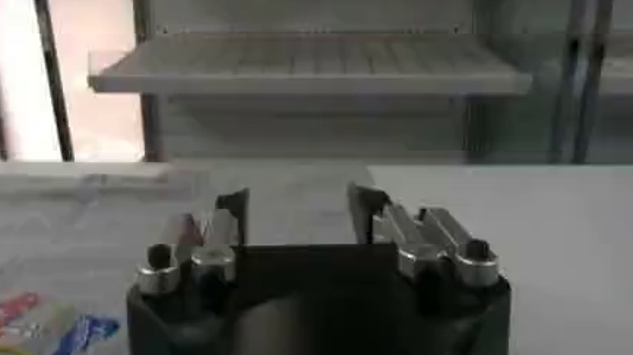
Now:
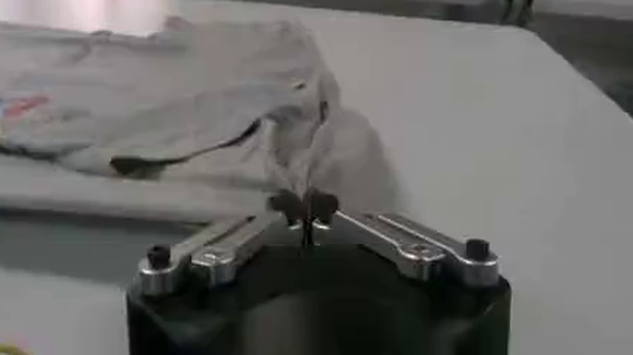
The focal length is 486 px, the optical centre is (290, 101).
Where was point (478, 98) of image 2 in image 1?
out of view
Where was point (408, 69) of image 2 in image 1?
[533, 333]
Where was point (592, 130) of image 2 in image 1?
out of view
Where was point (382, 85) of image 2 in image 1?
out of view
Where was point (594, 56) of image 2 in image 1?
out of view
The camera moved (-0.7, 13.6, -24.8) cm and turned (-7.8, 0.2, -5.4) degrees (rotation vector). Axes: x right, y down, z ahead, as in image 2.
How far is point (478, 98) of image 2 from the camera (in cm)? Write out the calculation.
In image 1: out of view, so can't triangulate
Estimated depth ≈ 47.1 cm
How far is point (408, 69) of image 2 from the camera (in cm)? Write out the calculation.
In image 1: (533, 333)
Lens distortion: small
With the camera's turn undone = (533, 333) rotated by (7.8, -0.2, 5.4) degrees = (499, 276)
Parallax in y = 276 - 69 = 207 px
Pixels from centre = 276 - 101 = 175 px
Depth = (focal length * move down - pixels from centre * move ahead) / parallax = (486 * 13.6 - 175 * (-24.8)) / 207 = (6609.6 - (-4340)) / 207 = 10949.6 / 207 = 52.9 cm
